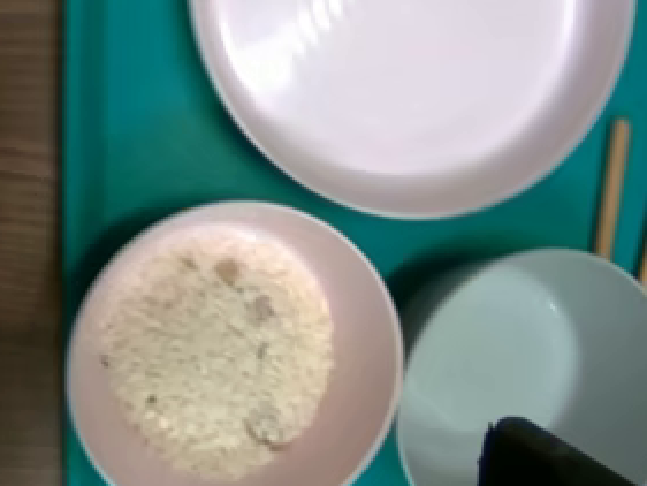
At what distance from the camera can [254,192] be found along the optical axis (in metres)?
0.31

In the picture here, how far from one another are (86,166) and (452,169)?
15.1 centimetres

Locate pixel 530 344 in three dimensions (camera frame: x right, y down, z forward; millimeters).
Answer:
(88, 44, 355)

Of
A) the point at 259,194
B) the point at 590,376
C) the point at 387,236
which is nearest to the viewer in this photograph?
the point at 259,194

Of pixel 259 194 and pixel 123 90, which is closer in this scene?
pixel 123 90

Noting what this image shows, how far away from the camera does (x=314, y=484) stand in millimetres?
289

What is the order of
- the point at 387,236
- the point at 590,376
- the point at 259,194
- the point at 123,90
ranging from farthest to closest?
the point at 590,376
the point at 387,236
the point at 259,194
the point at 123,90

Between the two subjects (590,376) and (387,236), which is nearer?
(387,236)

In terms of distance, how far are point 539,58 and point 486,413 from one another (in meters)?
0.15

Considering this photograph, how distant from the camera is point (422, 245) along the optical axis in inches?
13.13

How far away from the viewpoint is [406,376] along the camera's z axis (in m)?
0.33

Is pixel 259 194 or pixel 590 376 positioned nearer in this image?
pixel 259 194

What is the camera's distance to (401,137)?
1.045ft

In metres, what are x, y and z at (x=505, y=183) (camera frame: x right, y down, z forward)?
(0.073, -0.025, 0.325)

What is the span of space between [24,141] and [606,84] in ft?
0.79

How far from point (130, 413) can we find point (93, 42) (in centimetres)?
14.5

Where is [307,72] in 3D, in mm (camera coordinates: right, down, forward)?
(-7, -69, 301)

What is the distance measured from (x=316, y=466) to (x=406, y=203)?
0.11m

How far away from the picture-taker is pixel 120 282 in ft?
0.94

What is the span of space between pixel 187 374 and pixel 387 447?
0.10m

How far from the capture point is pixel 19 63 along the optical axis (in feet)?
0.88

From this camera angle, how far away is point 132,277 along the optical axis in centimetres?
28.9

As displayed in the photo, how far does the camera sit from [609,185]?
356 millimetres
